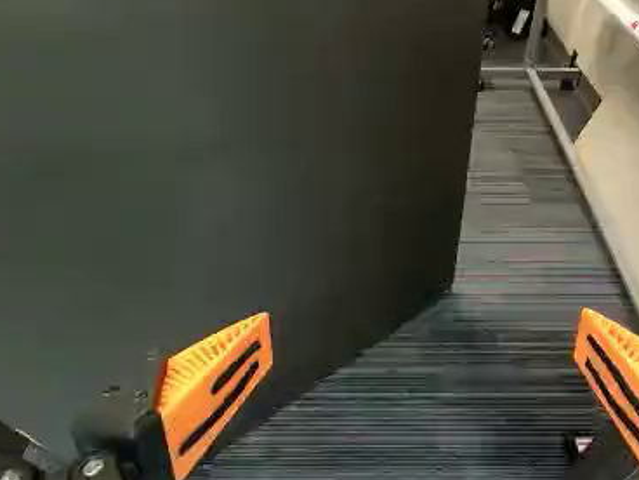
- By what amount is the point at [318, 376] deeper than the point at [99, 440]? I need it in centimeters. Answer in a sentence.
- The extra depth of the point at [318, 376] over the point at [99, 440] is 99.3 cm.
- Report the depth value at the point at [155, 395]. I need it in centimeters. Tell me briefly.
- The point at [155, 395] sits 14.0 cm from the camera.
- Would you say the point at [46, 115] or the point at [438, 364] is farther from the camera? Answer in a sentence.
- Of the point at [46, 115] and the point at [438, 364], the one sitting further away is the point at [438, 364].
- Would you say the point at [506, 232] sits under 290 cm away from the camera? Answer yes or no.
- yes
